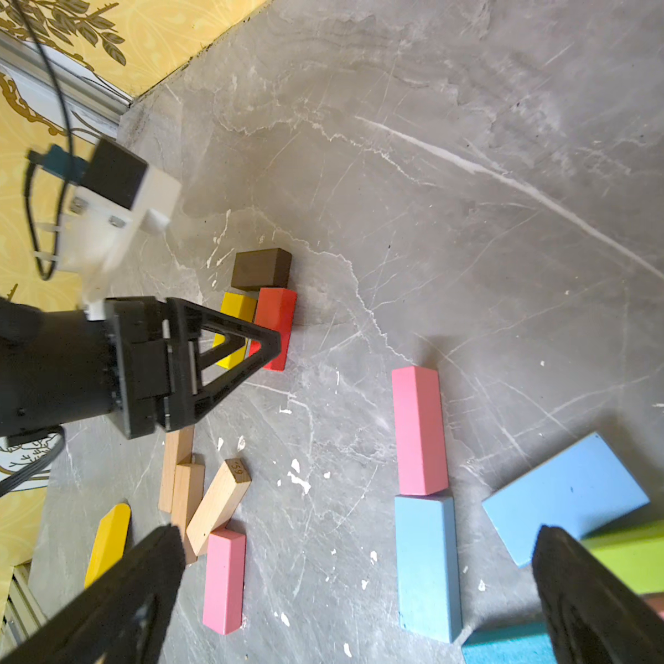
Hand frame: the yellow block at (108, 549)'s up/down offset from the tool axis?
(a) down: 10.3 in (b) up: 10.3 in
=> (a)
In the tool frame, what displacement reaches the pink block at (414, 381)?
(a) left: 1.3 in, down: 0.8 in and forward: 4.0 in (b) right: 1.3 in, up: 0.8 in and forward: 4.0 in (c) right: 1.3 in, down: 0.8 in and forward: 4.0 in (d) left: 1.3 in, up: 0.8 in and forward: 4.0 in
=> (c)
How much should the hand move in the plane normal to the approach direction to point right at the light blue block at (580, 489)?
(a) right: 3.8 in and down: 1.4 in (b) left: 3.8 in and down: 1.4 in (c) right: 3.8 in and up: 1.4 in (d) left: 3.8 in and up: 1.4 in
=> (a)
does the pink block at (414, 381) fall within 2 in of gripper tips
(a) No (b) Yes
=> (a)
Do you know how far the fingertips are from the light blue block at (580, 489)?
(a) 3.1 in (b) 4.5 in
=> (b)
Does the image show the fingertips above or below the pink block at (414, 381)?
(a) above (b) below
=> (b)
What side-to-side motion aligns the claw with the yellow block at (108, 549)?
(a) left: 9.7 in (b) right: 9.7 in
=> (a)
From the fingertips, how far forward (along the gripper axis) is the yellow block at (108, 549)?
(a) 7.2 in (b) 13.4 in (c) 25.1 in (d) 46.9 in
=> (a)
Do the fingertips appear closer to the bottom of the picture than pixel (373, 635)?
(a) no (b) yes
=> (a)
